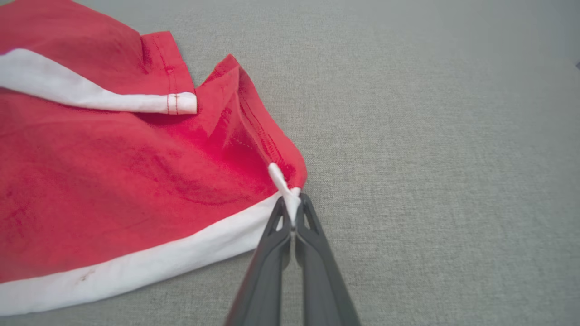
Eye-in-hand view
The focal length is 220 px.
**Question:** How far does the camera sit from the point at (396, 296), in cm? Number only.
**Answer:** 11.0

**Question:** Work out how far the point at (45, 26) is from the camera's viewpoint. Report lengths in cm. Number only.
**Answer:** 13.3

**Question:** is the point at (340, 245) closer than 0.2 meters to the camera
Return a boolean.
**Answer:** True

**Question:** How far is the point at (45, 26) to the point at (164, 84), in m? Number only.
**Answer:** 0.077

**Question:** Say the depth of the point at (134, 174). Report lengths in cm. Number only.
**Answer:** 13.2

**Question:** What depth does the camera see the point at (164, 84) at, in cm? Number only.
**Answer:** 16.9

